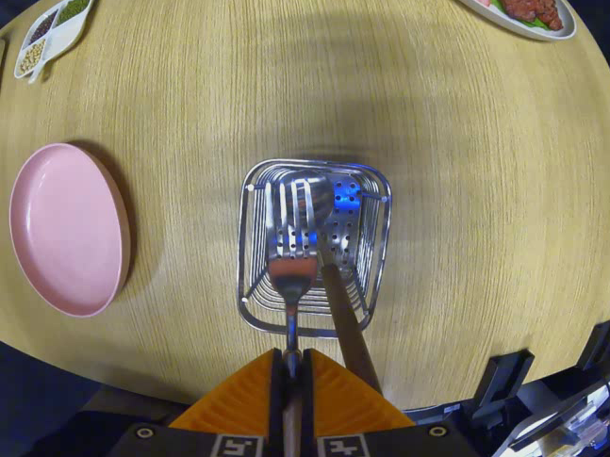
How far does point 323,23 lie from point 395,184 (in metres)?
0.182

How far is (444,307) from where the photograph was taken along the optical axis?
0.862ft

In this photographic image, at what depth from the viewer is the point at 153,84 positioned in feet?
0.809

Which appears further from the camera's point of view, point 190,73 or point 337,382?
point 190,73

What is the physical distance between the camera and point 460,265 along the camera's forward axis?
10.02 inches

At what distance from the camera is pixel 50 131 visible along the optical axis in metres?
0.264

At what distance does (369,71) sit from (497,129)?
0.129m

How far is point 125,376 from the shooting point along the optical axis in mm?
318

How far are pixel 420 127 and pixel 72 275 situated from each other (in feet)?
1.347

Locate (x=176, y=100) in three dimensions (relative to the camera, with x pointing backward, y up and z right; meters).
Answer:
(-0.248, 0.138, -0.119)

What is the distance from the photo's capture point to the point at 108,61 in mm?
244

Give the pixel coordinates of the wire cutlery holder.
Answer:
(316, 246)

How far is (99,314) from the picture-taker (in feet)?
0.982

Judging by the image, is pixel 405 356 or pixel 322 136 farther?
pixel 405 356

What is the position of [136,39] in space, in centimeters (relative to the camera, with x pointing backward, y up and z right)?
(-23.6, 23.8, -18.1)

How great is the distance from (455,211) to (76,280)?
0.411m

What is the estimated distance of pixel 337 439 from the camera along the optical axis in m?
0.065

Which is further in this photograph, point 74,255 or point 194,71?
point 74,255
